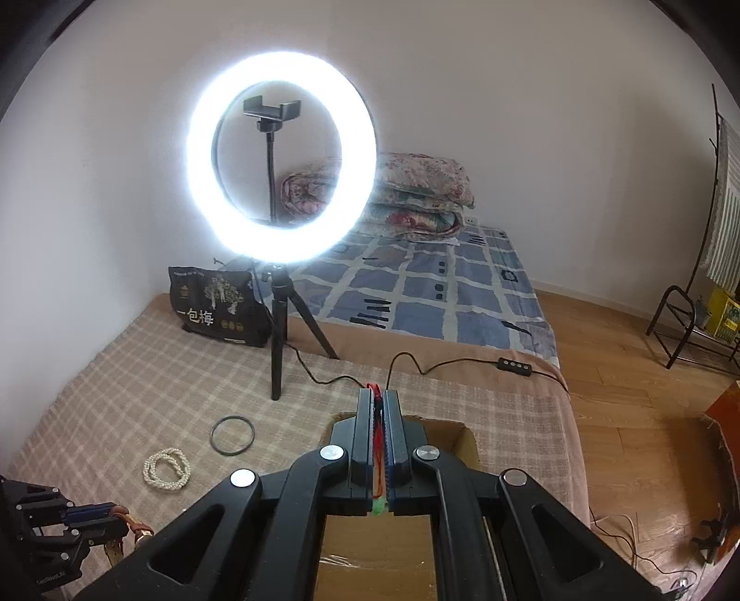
The spot at pixel <302, 246> lies at roughly 12.6in from the camera.
The spot at pixel <585, 224> is at a depth of 46.2in.
The real-world distance between the spot at pixel <343, 261> and the spot at pixel <585, 224> is approximately 52.7in.
Measured from the camera, the farther of the spot at pixel <296, 378> and the spot at pixel <343, 261> is the spot at pixel <343, 261>.
Of the spot at pixel <211, 339> and the spot at pixel <612, 273>, nearest the camera position is the spot at pixel <211, 339>.
